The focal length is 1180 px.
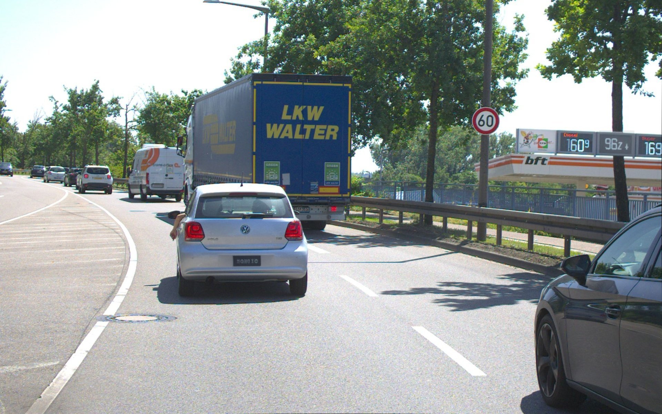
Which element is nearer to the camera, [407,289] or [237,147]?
[407,289]

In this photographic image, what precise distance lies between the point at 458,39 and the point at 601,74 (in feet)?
29.8

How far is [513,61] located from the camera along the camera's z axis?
99.4ft

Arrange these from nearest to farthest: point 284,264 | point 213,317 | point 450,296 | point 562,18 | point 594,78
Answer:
point 213,317, point 284,264, point 450,296, point 562,18, point 594,78

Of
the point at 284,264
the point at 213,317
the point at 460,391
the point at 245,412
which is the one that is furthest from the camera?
the point at 284,264

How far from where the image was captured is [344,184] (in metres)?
29.7

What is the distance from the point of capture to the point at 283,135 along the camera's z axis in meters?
29.3

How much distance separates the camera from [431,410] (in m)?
8.00

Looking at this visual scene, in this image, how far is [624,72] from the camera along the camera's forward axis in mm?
17891

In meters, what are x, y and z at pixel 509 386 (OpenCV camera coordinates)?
(1.37, 1.38, 8.93)

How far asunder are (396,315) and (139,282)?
4914 mm

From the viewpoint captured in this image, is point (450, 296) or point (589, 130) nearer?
point (450, 296)

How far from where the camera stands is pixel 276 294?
15407 millimetres

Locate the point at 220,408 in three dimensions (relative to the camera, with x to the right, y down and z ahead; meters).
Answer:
(-0.74, 1.39, 8.06)

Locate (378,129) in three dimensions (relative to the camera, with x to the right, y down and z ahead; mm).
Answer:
(1680, -2478, 40079)

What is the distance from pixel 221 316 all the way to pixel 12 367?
363 centimetres

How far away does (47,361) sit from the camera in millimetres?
9980

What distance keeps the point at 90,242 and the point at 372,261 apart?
737 centimetres

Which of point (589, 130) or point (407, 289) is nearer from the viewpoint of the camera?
point (407, 289)

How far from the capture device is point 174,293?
15449 mm

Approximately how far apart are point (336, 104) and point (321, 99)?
1.35 feet

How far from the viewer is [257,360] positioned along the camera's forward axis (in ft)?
33.0

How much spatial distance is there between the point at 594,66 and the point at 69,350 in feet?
40.3
